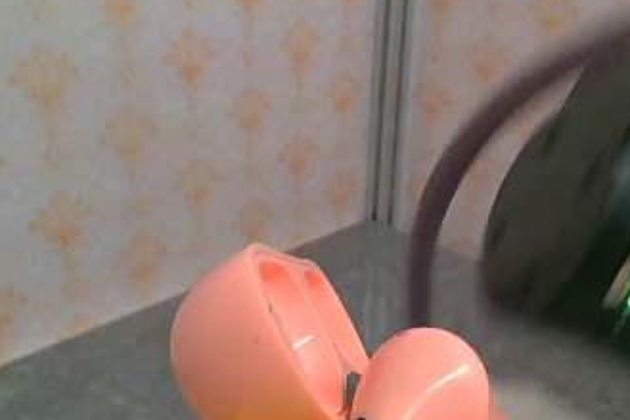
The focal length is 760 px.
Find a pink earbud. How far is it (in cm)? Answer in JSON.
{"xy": [420, 405], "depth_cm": 7.7}
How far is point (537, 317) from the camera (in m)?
0.16
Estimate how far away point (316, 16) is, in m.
0.82
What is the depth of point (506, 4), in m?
0.82
